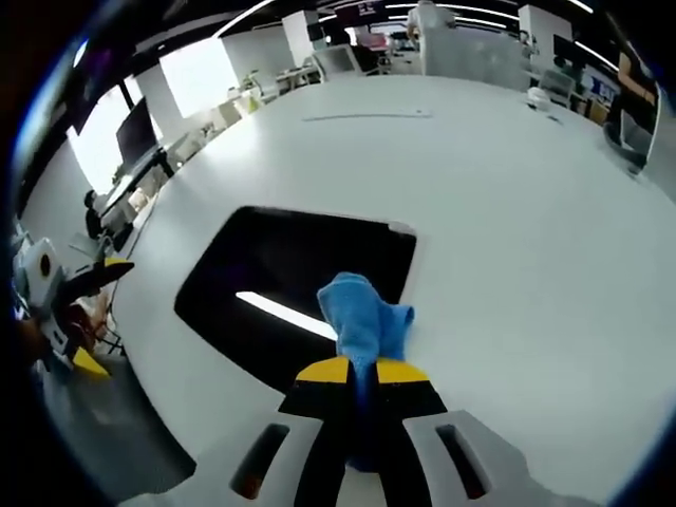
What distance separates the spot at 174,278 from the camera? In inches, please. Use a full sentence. The distance between the lens and the spot at 174,278 is 8.8 inches.
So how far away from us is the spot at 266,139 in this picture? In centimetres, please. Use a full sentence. In camera coordinates, the spot at 266,139 has a depth of 42.6 centimetres.
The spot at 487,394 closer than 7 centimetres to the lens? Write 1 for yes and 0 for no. 0
